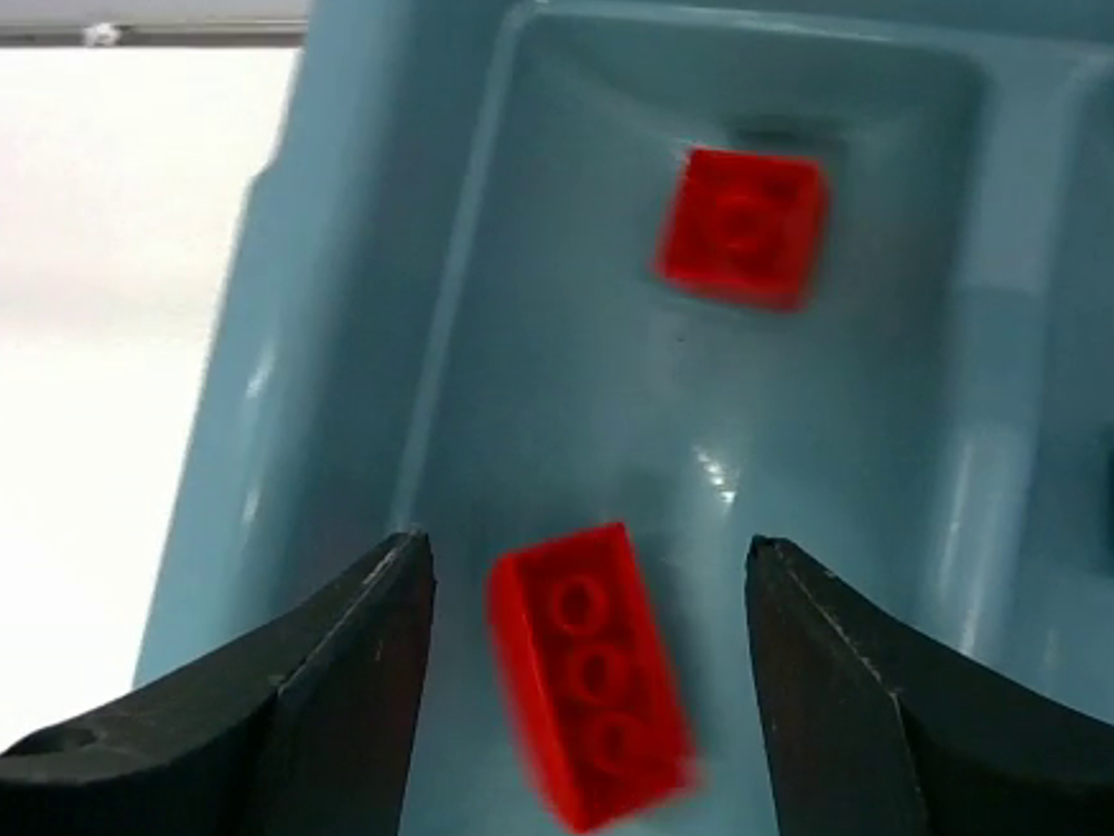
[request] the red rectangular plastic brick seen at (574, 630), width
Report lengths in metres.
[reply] 0.036 m
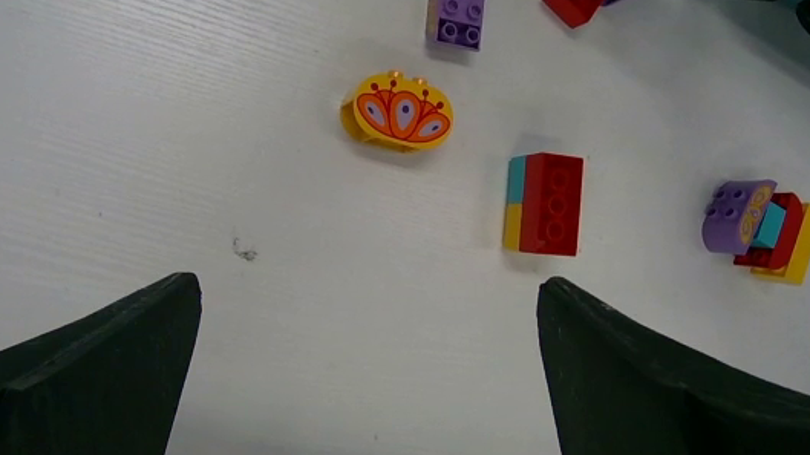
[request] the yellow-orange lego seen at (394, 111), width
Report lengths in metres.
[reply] 0.042 m
